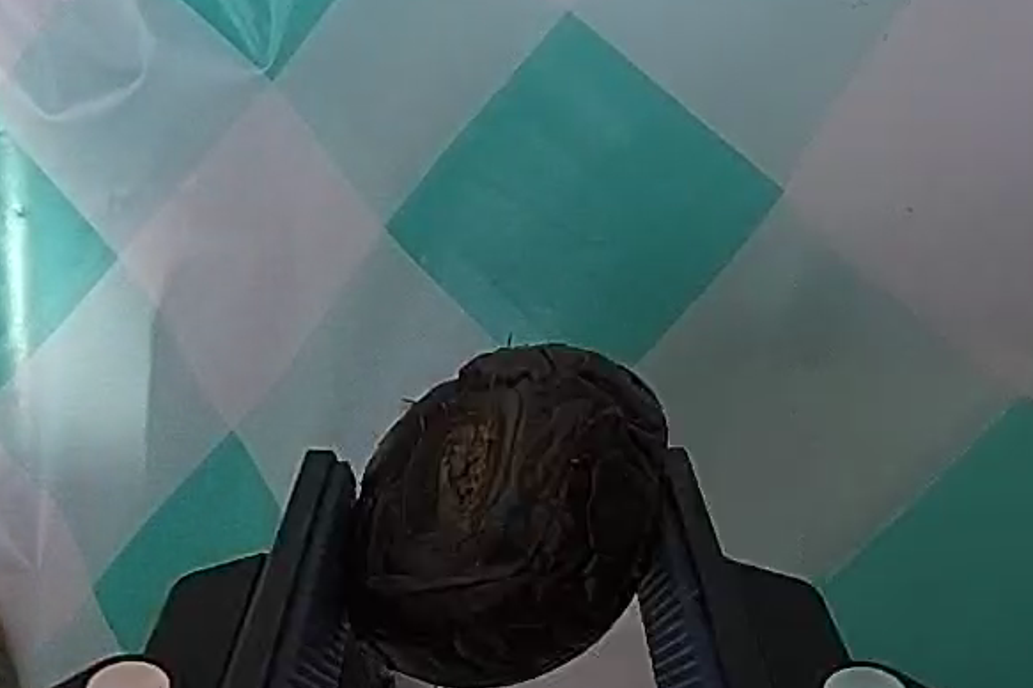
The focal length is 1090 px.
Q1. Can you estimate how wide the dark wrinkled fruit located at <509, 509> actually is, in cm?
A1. ~3 centimetres.

